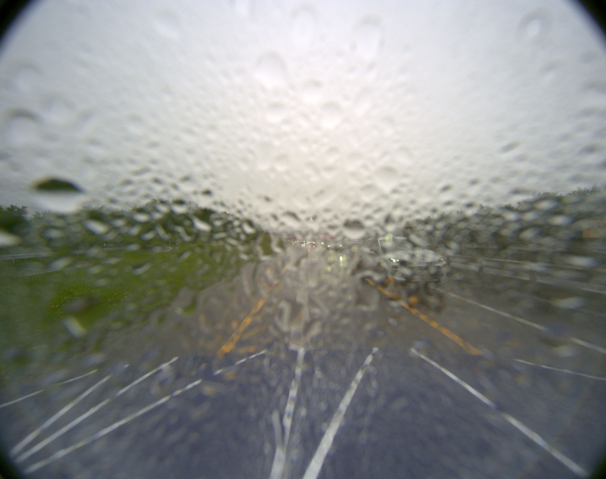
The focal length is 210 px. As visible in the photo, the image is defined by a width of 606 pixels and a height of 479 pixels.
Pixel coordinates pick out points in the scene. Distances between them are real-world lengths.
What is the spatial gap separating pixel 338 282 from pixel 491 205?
55.6 m

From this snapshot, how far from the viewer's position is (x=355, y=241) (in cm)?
4043

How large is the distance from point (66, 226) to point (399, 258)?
35.5 meters

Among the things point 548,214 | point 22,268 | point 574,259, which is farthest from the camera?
point 548,214

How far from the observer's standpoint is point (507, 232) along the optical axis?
38.4 m

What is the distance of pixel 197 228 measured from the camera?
65.2m

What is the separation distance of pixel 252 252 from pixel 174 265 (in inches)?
531

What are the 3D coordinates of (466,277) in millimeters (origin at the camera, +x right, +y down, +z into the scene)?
(5404, 1186, 7108)

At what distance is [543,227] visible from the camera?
3311 centimetres

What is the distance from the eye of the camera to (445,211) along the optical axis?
5816 cm

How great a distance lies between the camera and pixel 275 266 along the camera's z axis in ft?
44.9

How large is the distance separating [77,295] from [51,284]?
2.33 metres

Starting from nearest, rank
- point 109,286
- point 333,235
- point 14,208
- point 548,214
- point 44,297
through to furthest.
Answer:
point 44,297 → point 109,286 → point 14,208 → point 548,214 → point 333,235

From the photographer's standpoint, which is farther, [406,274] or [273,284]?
[273,284]

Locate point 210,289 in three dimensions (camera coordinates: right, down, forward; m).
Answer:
(-3.40, 1.71, 7.68)

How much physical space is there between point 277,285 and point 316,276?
239 centimetres

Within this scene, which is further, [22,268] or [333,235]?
[333,235]

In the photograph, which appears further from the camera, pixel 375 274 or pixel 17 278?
pixel 17 278

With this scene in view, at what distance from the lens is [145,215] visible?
6377 cm

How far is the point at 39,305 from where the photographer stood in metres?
5.93

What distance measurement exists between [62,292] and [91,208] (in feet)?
251

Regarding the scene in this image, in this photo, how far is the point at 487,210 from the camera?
46.1 m

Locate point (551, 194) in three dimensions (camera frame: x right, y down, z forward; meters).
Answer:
(39.53, -7.62, 33.99)
